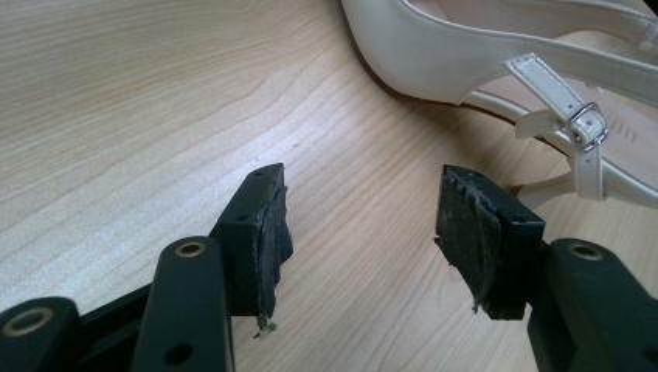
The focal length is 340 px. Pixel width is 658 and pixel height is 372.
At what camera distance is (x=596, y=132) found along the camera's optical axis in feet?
0.39

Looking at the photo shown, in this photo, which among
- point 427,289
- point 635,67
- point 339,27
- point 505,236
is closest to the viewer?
point 505,236

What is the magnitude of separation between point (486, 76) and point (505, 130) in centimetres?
8.7

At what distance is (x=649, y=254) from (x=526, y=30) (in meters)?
0.18

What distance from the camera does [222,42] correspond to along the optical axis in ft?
0.52

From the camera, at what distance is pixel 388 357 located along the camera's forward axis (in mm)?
133

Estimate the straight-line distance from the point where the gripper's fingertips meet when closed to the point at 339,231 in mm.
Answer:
35

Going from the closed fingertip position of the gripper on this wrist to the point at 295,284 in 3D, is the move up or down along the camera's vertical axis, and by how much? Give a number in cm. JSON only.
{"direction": "down", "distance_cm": 3.2}

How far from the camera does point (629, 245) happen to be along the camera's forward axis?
0.22 metres

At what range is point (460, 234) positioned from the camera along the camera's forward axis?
0.09 m

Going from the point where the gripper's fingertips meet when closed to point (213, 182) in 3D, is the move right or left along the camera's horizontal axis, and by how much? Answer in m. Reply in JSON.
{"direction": "left", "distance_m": 0.056}

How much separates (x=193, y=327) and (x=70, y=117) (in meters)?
0.11

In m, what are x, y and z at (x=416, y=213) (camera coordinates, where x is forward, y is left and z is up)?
(0.164, -0.043, -0.014)

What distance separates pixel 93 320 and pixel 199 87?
0.11 meters

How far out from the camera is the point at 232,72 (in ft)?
0.50

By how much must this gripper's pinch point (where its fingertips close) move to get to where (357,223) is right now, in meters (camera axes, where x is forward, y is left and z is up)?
(0.037, -0.003, -0.011)

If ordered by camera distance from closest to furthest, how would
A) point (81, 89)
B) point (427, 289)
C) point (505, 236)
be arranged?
point (505, 236), point (81, 89), point (427, 289)

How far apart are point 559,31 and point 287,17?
137 mm

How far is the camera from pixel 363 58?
18.9cm

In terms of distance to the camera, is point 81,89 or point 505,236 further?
point 81,89

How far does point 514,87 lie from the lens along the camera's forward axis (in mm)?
152

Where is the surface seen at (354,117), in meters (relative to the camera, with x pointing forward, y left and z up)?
(0.171, -0.014, 0.035)

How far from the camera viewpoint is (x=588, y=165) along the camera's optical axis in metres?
0.13

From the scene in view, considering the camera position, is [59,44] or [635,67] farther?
[59,44]

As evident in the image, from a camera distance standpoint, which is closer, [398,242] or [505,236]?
[505,236]

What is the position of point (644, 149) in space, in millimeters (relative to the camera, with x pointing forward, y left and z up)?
(138, -131, 15)
